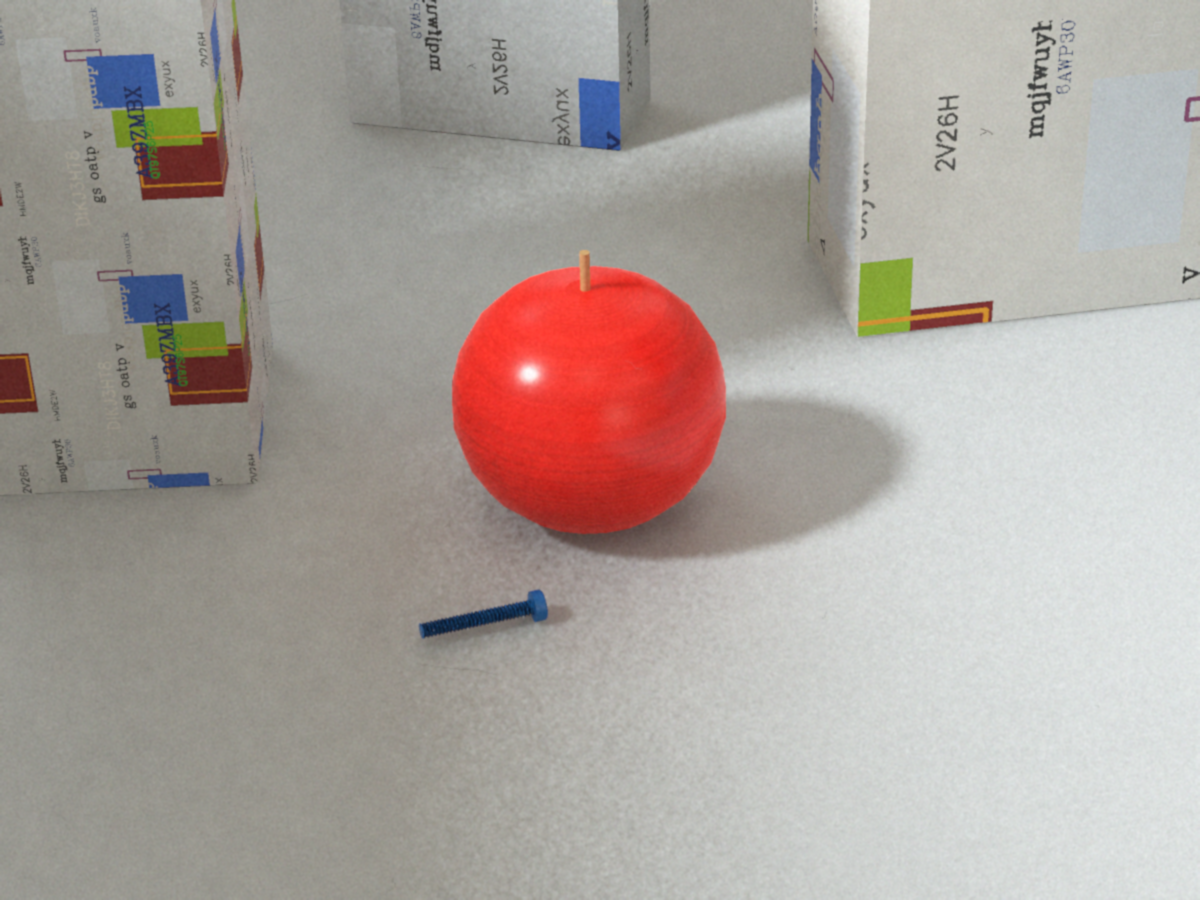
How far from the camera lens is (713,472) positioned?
0.666 metres

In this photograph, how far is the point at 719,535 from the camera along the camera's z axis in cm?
64.2

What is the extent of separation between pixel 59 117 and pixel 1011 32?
0.817ft

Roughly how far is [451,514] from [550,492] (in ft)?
0.153

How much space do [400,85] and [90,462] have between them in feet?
0.718

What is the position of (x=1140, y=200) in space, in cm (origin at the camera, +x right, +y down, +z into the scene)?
(15.0, -6.9, 71.2)

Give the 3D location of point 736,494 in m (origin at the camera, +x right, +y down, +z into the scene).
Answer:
(0.035, 0.011, 0.657)

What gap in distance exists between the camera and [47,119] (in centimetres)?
60.6

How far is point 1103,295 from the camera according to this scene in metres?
0.727

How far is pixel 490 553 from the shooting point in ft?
2.094

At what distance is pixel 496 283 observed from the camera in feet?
2.466

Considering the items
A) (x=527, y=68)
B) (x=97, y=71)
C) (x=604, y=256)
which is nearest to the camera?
(x=97, y=71)

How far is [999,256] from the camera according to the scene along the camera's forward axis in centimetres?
71.4

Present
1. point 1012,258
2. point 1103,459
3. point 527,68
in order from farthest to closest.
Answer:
1. point 527,68
2. point 1012,258
3. point 1103,459

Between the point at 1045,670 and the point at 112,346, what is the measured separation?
0.798ft

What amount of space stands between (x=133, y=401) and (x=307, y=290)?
4.39 inches

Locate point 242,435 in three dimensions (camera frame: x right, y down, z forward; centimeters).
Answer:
(-9.2, -0.4, 65.7)

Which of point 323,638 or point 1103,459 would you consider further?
point 1103,459

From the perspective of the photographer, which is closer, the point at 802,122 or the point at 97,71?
the point at 97,71

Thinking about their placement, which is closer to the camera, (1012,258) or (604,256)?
(1012,258)

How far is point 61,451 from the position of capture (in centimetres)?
65.7

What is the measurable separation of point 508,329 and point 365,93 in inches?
9.50

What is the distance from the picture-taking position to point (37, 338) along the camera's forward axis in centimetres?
63.9
